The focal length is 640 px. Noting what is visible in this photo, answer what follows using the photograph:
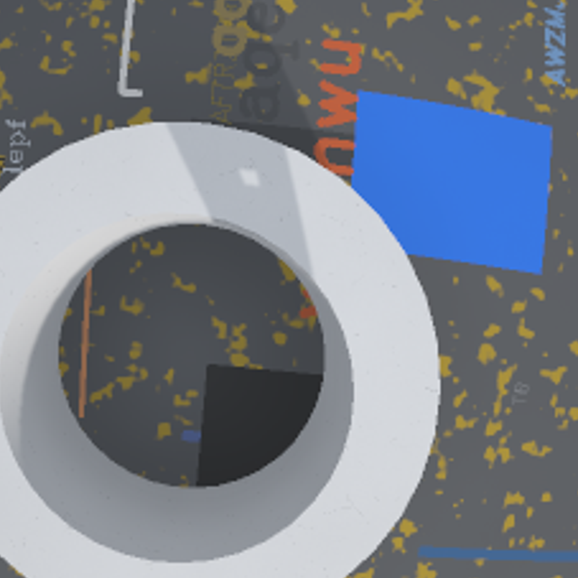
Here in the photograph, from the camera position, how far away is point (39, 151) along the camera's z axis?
0.560 ft

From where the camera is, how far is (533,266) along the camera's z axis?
0.599ft

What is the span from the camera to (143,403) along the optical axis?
0.177m

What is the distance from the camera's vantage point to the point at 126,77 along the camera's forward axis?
171 millimetres

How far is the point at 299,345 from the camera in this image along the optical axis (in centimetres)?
17.9

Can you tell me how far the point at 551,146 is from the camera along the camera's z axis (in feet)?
0.595
